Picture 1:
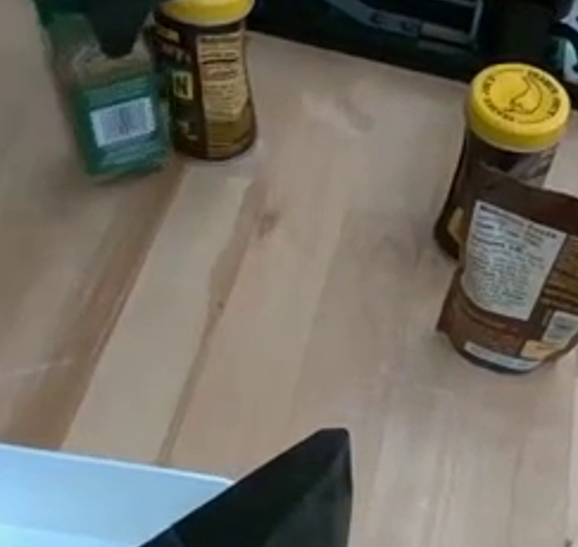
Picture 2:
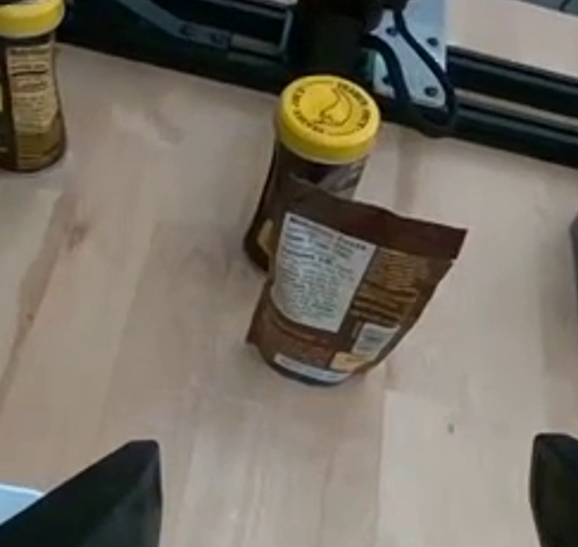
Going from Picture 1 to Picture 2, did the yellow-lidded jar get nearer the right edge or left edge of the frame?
left edge
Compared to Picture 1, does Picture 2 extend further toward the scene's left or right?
right
